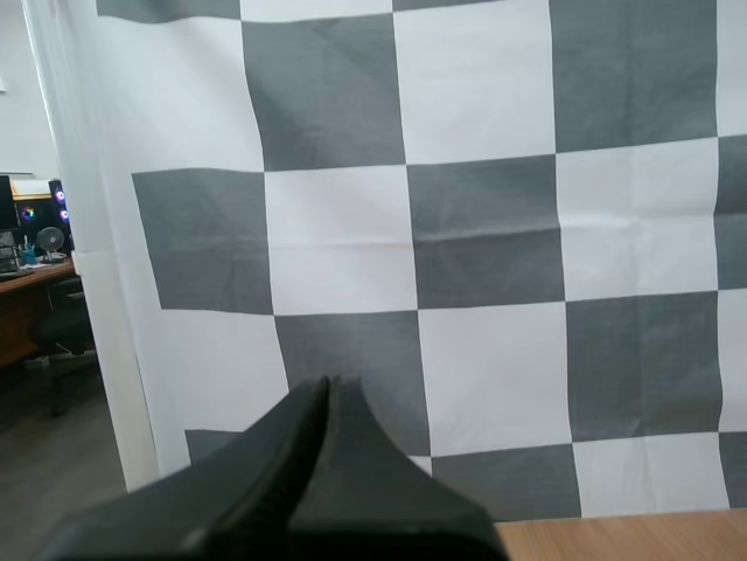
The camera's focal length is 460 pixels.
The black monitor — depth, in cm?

334.4 cm, roughly.

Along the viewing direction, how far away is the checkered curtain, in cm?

It's about 48.1 cm away.

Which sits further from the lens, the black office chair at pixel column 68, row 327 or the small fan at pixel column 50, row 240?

The small fan is farther.

